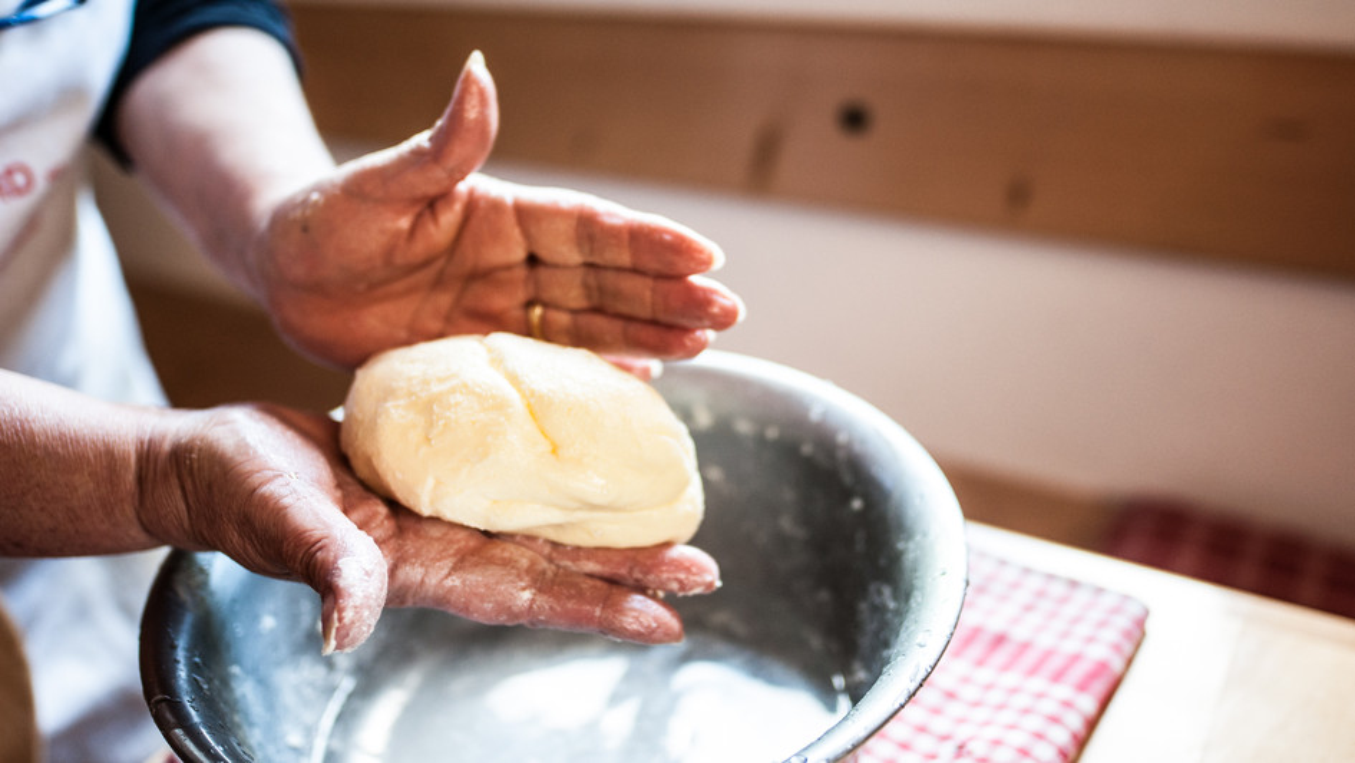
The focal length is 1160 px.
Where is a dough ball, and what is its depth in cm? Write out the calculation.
Pixel: (522, 441)
Edge pixels: (347, 400), (700, 484)
Span in pixels = √((700 - 347)² + (484 - 400)²) = 363 px
Physical span ≈ 11.5 cm
Depth = focal length × physical span / span in pixels = 1160 × 11.5 / 363 = 36.7 cm
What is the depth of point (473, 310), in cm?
42.2
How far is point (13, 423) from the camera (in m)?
0.320
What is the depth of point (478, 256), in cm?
41.2
